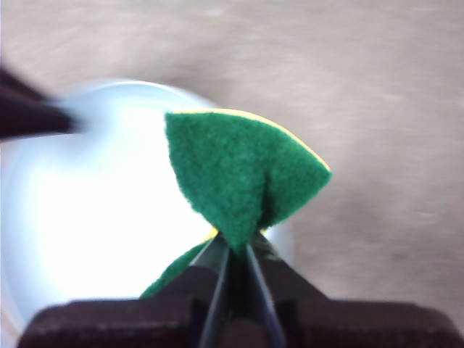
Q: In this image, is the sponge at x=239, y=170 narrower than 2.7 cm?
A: No.
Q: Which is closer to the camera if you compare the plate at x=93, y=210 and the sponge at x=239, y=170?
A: The sponge is the nearer one.
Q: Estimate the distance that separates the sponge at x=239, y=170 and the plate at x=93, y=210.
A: Around 19.8 cm.
